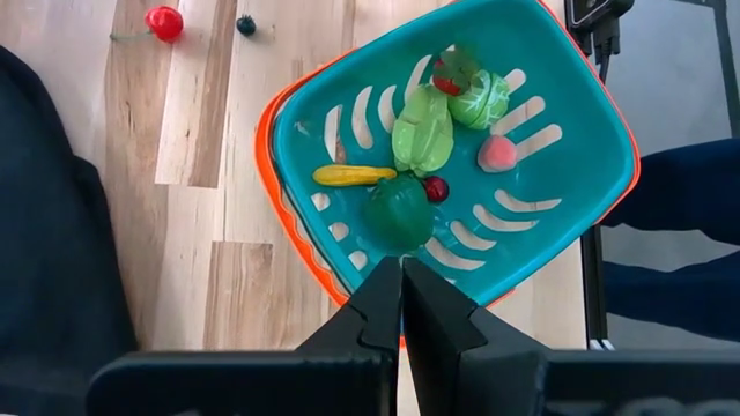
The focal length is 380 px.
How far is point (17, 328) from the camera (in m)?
0.219
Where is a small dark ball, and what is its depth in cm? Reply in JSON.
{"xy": [245, 22], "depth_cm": 29.6}
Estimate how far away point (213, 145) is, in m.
0.287
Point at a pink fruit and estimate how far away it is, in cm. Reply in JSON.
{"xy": [497, 154], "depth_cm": 30.8}
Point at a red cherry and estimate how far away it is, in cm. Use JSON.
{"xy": [435, 185], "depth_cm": 30.0}
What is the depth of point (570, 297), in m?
0.335
